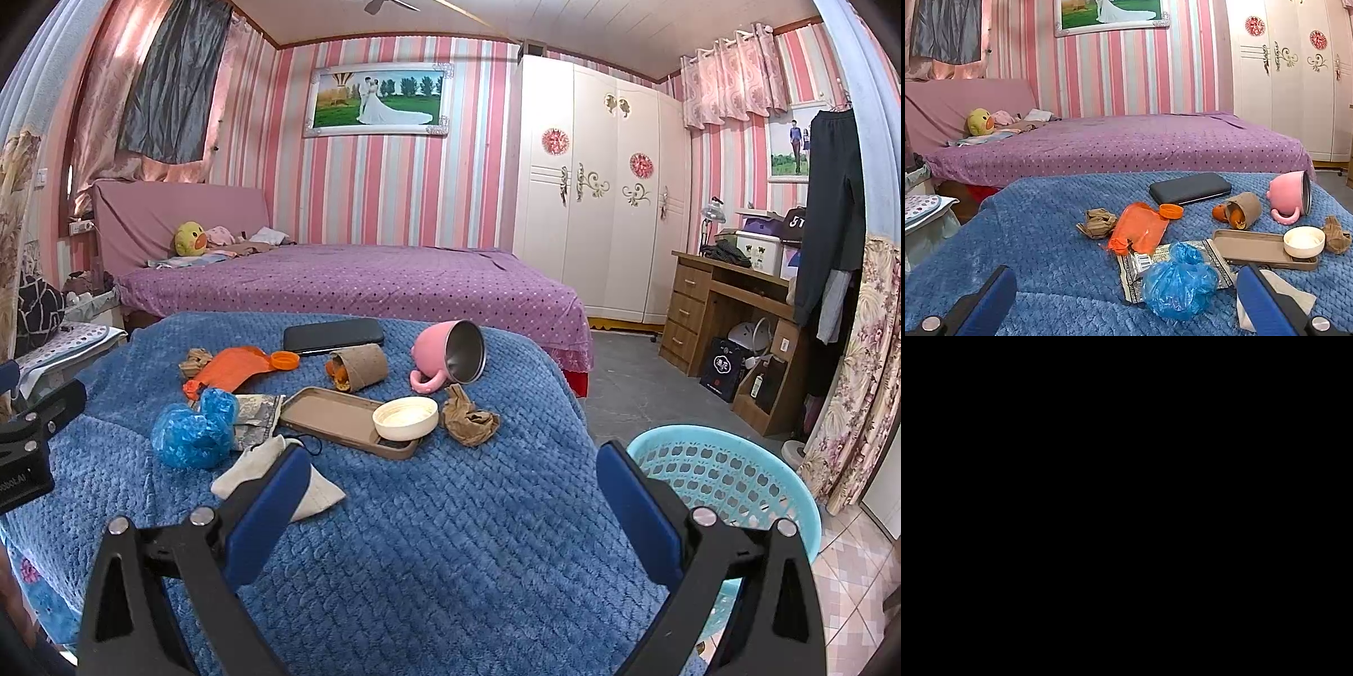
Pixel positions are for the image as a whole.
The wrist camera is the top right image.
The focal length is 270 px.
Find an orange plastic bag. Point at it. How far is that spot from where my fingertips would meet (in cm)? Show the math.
Where the fingertips would meet: pixel (1124, 263), depth ≈ 13.1 cm
Orange plastic bag: pixel (1141, 229), depth ≈ 35.9 cm
Forward = object depth − fingertip depth = 35.9 − 13.1 = 22.8 cm
Right of the fingertips ≈ 2.2 cm
Down from the fingertips ≈ 1.4 cm
Total distance = √(forward² + right² + down²) = √(22.8² + 2.2² + 1.4²) = 22.9 cm
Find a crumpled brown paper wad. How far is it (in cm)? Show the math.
Pixel: (1099, 221)
Edges: (1089, 238), (1104, 209)
Apparent size = √((1104 − 1089)² + (238 − 209)²) = 33 px
Actual size ≈ 4.7 cm
Distance from the camera = focal length × actual size / apparent size = 270 × 4.7 / 33 = 38.5 cm
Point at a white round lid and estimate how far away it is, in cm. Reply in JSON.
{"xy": [1304, 242], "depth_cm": 29.1}
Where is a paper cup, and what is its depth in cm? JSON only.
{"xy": [1244, 211], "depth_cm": 36.7}
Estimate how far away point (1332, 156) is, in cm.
223.5
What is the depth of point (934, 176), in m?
1.258
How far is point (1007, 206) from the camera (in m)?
0.468
